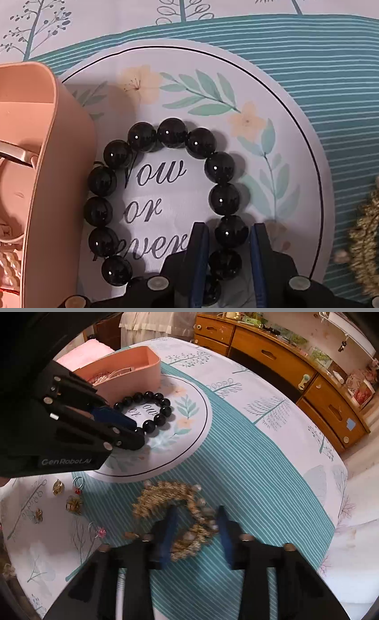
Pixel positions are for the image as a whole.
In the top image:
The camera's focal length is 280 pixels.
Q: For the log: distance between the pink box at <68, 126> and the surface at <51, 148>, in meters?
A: 0.016 m.
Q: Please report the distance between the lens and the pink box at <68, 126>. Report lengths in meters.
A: 0.118 m.
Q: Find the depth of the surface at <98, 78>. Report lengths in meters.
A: 0.164 m.
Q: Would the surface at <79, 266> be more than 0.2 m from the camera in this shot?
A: Nope.
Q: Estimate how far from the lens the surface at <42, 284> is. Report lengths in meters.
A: 0.098 m.
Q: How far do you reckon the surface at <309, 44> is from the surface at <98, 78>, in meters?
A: 0.136 m.
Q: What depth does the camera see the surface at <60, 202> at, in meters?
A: 0.116 m.
